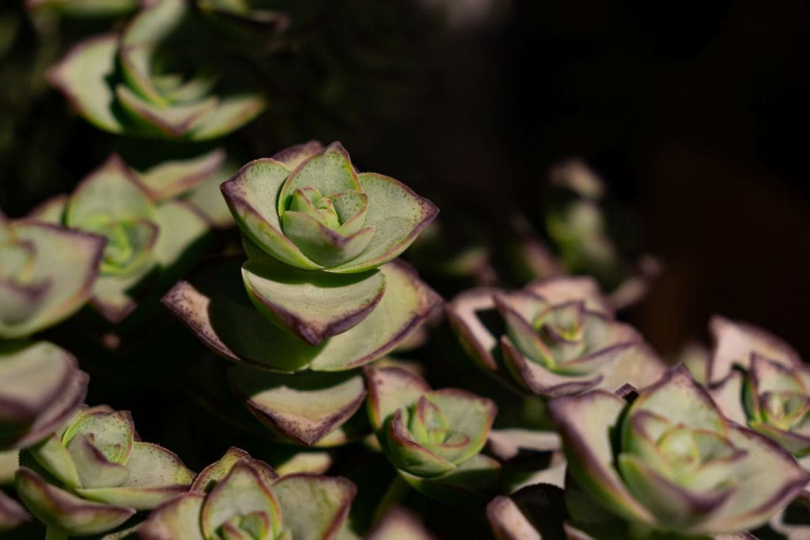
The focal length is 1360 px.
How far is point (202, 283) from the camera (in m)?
0.18
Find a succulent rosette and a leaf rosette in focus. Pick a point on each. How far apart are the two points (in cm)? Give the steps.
Succulent rosette: at (309, 288), depth ≈ 17.7 cm
Leaf rosette in focus: at (97, 473), depth ≈ 16.2 cm
Difference in the image plane ≈ 3.3 cm
Depth difference = 17.7 - 16.2 = 1.5 cm
Straight-line distance = sqrt(difference in the image plane^2 + depth difference^2) = sqrt(3.3^2 + 1.5^2) = 3.6 cm
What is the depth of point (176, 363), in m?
0.21
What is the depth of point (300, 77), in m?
0.26
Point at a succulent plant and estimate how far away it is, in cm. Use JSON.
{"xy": [553, 338], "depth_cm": 19.4}
